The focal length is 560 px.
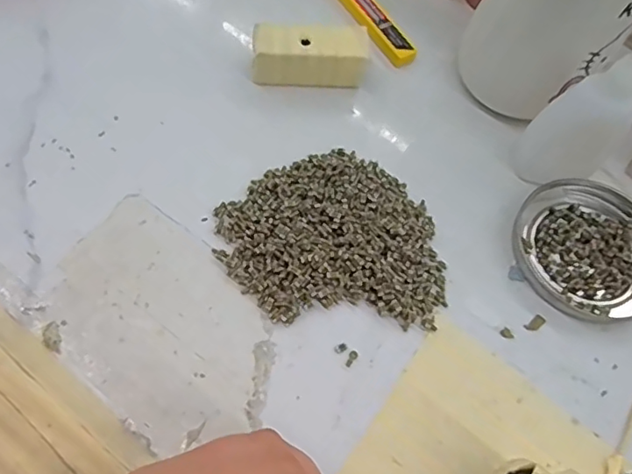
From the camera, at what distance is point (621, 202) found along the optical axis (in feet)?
1.064

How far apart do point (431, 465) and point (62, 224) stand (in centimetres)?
20.9

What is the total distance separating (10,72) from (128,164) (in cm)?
9.7

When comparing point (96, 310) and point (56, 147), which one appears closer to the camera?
point (96, 310)

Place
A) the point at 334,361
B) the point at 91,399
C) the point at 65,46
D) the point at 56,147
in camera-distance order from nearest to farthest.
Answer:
the point at 91,399 < the point at 334,361 < the point at 56,147 < the point at 65,46

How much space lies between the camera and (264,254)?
276 millimetres

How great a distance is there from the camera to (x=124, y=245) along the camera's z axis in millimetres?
274

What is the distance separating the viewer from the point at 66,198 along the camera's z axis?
0.925 ft

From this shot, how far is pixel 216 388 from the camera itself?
0.251 meters

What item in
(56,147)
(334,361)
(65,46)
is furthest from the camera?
(65,46)

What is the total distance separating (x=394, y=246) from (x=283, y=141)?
87mm

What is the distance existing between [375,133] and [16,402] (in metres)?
0.230

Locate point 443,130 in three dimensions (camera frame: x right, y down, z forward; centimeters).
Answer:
(7.5, -6.3, 33.7)

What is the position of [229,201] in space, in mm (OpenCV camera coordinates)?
(-46, -18, 290)

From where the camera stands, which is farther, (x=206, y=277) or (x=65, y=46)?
(x=65, y=46)

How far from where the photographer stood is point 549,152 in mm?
306

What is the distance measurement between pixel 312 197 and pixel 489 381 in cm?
12.3

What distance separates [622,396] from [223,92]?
259 mm

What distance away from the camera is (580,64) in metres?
0.302

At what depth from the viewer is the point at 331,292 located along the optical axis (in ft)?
0.901

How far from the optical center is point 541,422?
26.7 cm

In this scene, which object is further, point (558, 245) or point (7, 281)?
point (558, 245)

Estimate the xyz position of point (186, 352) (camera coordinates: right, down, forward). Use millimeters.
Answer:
(-60, 54, 256)
